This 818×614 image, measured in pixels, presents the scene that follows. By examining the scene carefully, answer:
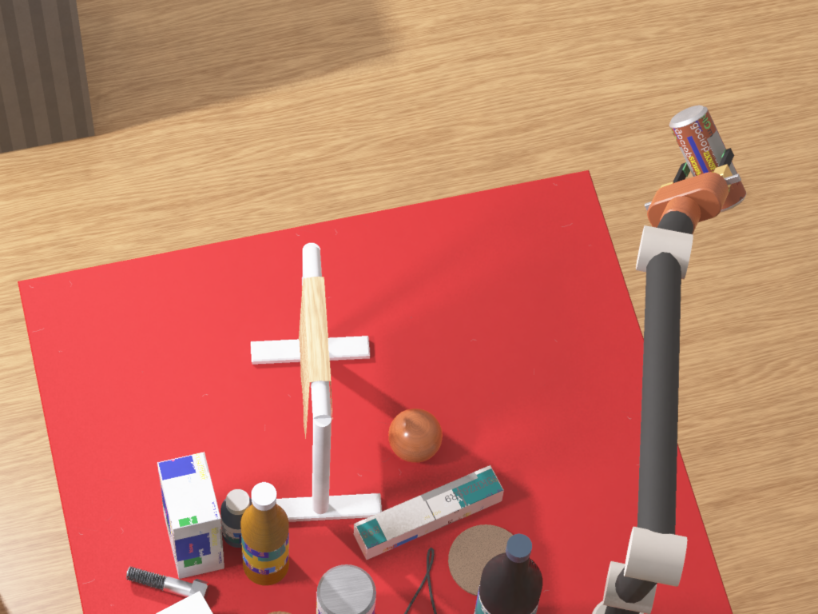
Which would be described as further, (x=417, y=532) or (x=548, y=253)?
(x=548, y=253)

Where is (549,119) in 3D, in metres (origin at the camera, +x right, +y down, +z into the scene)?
(0.260, -0.348, 4.544)

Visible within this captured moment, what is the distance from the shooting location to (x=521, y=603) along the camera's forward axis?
2.964 metres

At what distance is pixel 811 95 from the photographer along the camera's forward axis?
4593 millimetres

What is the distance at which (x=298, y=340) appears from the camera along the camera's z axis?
3.322 m

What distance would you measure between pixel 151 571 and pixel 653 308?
2.539ft

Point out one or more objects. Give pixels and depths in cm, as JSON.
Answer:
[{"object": "bolt", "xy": [168, 583], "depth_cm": 313.9}, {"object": "ball", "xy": [415, 435], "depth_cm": 320.2}]

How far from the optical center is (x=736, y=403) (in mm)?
4289

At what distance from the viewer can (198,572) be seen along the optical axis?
10.382 feet

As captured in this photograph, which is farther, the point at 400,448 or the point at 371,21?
the point at 371,21

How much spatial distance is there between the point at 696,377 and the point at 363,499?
1.235 m

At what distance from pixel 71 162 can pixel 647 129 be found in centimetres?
106.4

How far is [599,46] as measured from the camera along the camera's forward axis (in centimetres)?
462.4

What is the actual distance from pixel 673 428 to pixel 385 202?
1762 millimetres

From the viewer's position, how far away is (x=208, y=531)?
3054mm

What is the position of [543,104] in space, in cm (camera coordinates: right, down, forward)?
(25.1, -37.7, 455.9)

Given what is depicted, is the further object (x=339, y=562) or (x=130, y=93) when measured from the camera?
(x=130, y=93)

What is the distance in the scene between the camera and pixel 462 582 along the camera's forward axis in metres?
3.178
